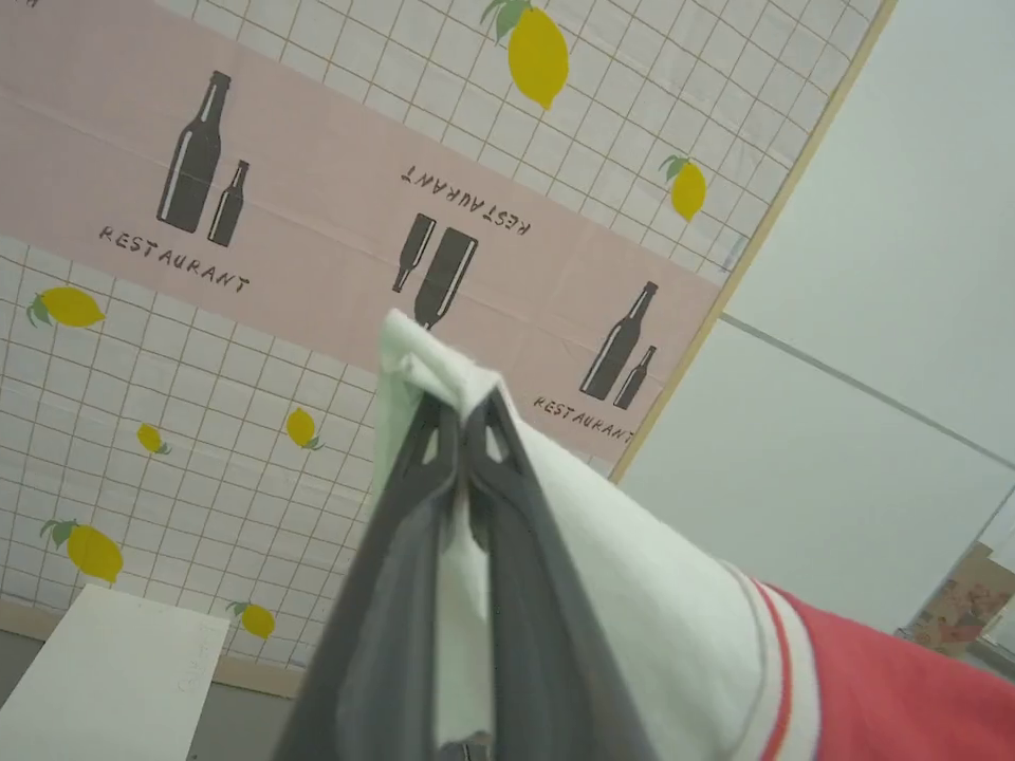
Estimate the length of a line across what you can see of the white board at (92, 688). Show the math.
True size ≈ 22.3 cm
Endpoints: (25, 671), (199, 717)
Size in the image = √((199 - 25)² + (717 - 671)²) = 180 px
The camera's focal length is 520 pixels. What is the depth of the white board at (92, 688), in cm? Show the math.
Depth = focal length · true size / size in the image = 520 · 22.3 / 180 = 64.4 cm
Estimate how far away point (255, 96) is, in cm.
58.9
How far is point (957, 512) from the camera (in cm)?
123.8
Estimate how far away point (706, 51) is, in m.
0.64
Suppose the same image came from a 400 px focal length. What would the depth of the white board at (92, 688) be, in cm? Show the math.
Depth = focal length · true size / size in the image = 400 · 22.3 / 180 = 49.6 cm
